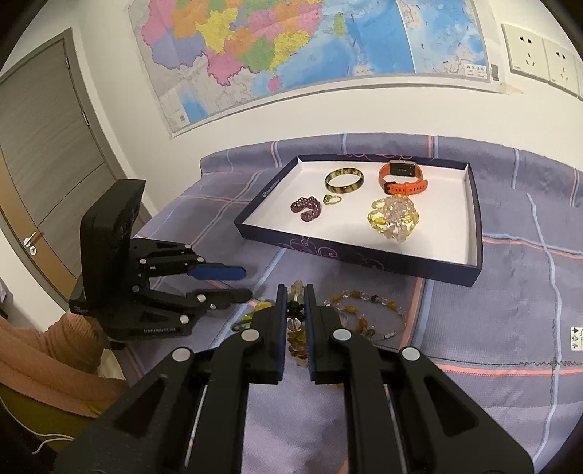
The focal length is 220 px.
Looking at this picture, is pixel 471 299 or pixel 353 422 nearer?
pixel 353 422

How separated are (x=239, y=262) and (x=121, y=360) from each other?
0.763ft

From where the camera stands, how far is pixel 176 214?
17.96 inches

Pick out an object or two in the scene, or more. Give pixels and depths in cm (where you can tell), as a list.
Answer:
- dark blue tray (473, 233): 18.4 cm
- peach sleeve (44, 361)
- amber bead necklace (359, 315)
- gold bangle (344, 180)
- orange watch (402, 177)
- map (310, 47): 30.1 cm

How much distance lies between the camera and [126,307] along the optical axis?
0.131 metres

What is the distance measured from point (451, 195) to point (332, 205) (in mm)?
171

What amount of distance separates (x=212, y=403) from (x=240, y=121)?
58.6 cm

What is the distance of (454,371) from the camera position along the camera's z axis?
114 millimetres

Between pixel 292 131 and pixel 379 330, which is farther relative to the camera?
pixel 292 131

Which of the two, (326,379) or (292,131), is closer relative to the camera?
(326,379)

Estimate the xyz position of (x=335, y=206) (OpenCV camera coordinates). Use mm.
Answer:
(58, -39, 305)

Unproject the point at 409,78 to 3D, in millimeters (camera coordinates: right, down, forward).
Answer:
(189, -257, 265)

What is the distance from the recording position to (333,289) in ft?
0.704

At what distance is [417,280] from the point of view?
0.188 m

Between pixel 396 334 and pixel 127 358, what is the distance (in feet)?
1.066

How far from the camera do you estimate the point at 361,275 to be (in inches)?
8.49

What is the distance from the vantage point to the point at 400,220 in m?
0.243

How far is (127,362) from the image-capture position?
0.199 meters
